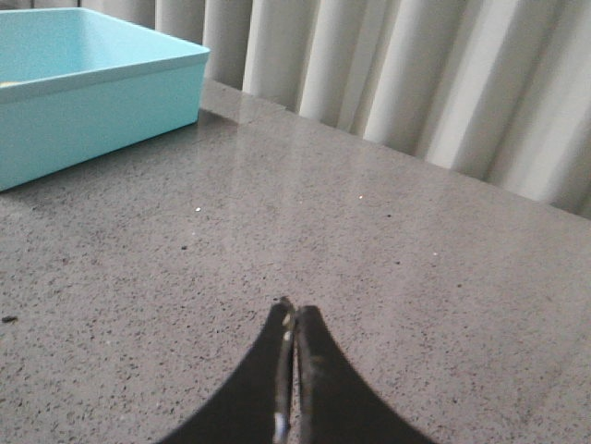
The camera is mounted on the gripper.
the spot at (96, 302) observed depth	32.9 cm.
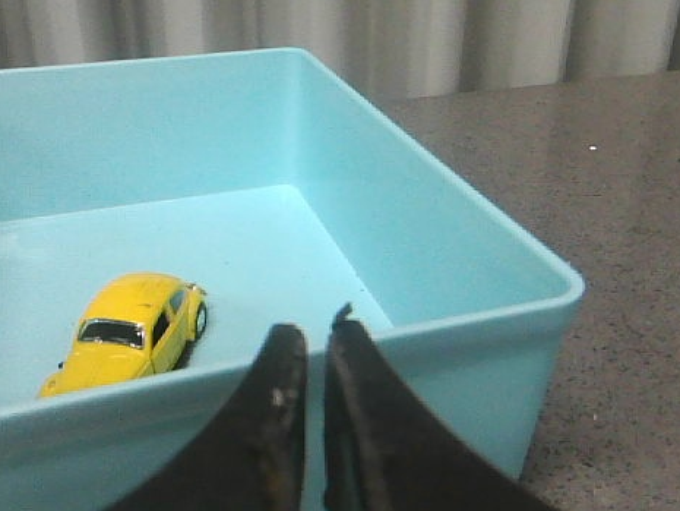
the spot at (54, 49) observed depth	57.9 cm.
